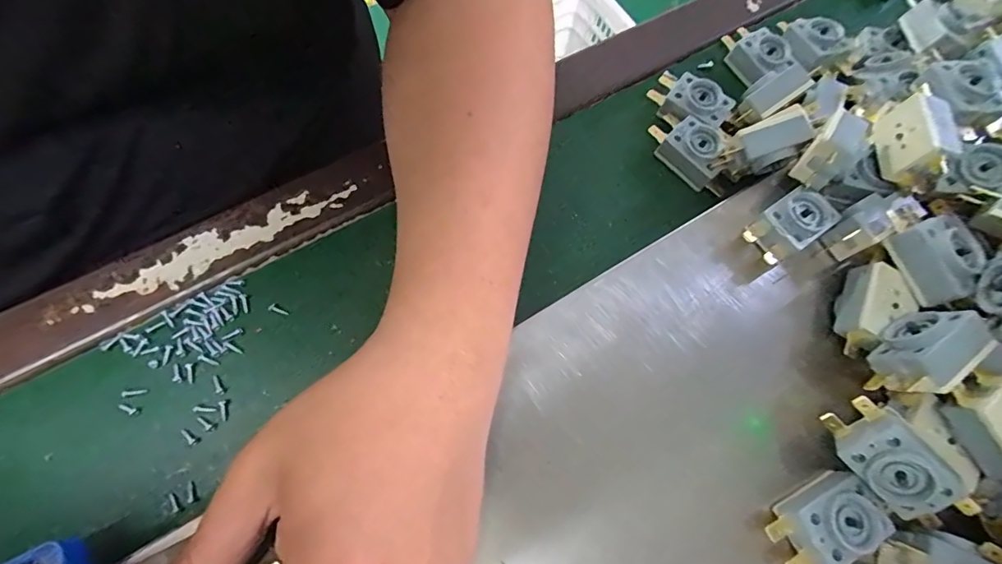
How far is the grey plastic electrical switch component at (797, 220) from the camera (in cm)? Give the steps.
Edges: (763, 258), (831, 203)
True size ≈ 4.5 cm
Apparent size = √((831 − 763)² + (258 − 203)²) = 87 px
Focal length ≈ 480 px
Depth = focal length × true size ÷ apparent size = 480 × 4.5 ÷ 87 = 24.8 cm
